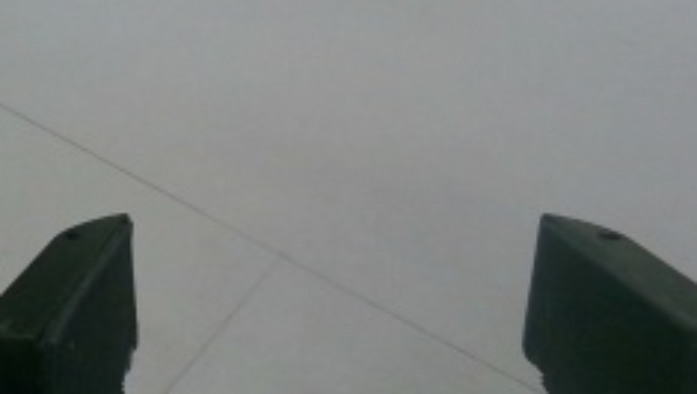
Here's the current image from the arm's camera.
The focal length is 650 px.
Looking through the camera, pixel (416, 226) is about 18.5 centimetres away.
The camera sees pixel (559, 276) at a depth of 9.8 centimetres.
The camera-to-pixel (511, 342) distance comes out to 16.1 centimetres.
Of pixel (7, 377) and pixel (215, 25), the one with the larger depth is pixel (215, 25).
